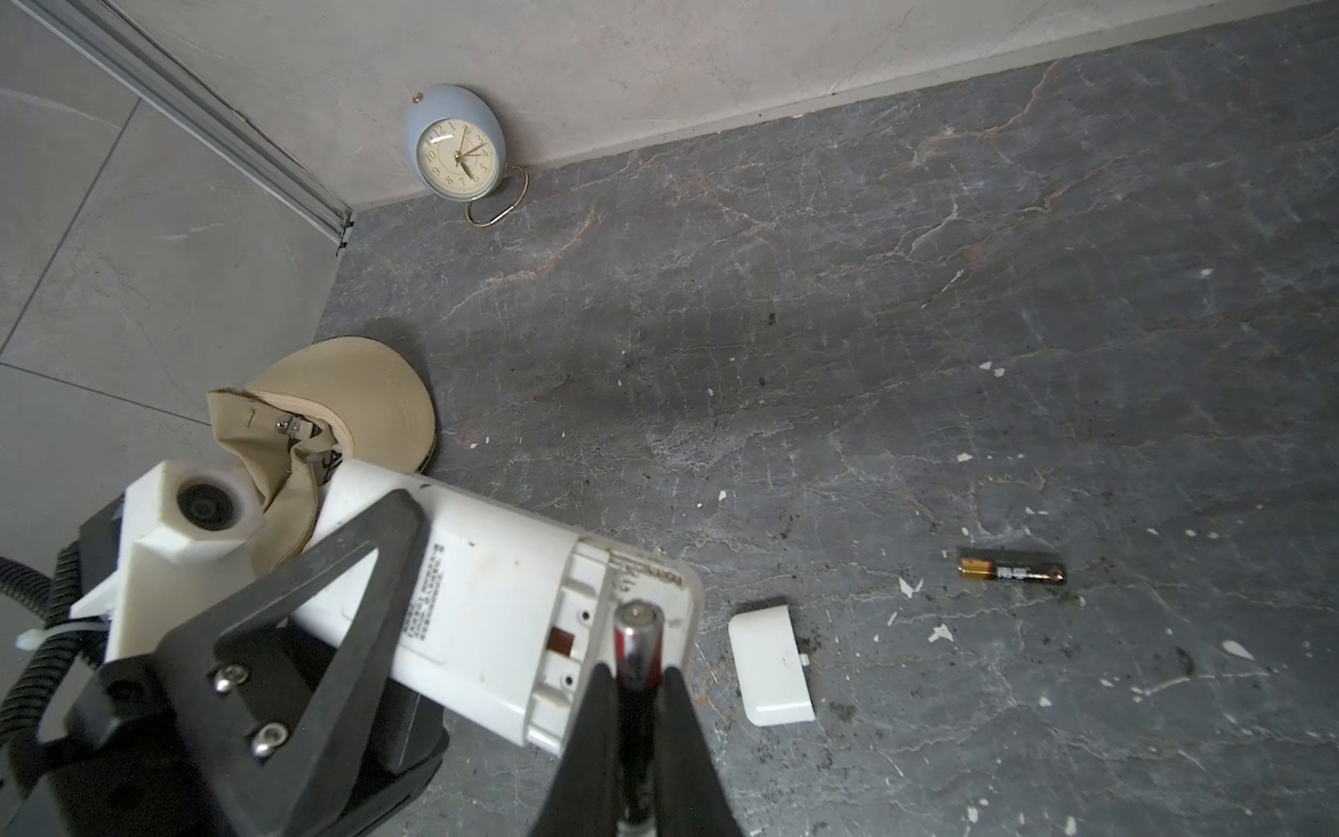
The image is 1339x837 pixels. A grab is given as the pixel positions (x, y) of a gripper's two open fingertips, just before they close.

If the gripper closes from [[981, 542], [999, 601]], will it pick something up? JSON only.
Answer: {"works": true}

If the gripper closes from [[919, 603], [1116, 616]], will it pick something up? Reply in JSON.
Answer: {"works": false, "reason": "misses"}

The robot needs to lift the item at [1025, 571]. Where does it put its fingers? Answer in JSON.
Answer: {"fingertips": [[1002, 539], [1011, 607]]}

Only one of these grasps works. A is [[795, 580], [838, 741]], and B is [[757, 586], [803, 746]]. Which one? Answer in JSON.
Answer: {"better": "B", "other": "slips"}

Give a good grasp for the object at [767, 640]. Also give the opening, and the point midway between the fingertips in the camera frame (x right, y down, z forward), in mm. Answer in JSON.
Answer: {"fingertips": [[757, 595], [796, 737]], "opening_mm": 69, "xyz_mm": [76, 128, 263]}

